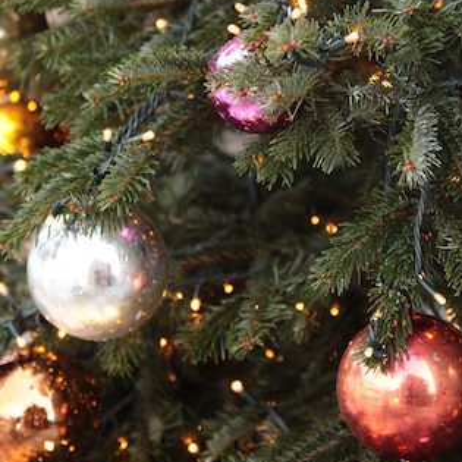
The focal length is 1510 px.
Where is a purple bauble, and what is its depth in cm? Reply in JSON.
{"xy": [241, 101], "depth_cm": 82.0}
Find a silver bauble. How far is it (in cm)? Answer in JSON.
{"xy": [97, 276], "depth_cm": 86.7}
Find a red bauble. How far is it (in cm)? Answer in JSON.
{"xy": [412, 392], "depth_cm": 80.6}
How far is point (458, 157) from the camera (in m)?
0.82
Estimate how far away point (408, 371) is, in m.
0.81
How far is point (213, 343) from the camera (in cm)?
96.3
